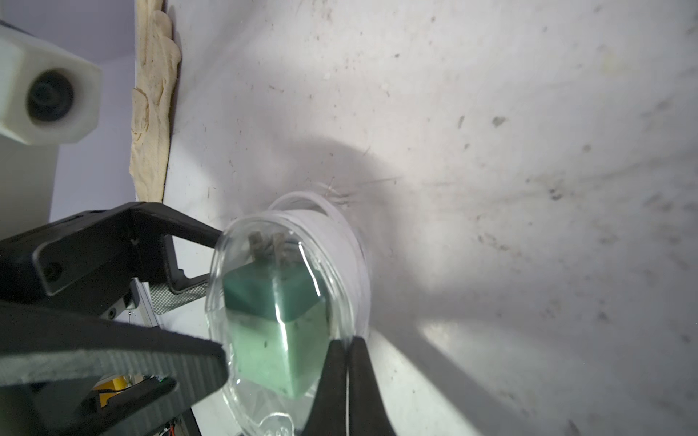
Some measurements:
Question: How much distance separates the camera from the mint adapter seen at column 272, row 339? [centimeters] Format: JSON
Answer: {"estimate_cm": 9.6}

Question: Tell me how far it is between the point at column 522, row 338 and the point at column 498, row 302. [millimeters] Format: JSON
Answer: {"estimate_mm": 11}

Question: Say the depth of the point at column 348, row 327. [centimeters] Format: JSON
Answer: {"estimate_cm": 9.2}

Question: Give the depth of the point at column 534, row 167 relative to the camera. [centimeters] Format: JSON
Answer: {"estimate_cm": 6.8}

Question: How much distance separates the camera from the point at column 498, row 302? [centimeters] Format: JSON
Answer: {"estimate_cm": 7.6}

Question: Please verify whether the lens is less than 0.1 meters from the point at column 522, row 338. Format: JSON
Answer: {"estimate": true}

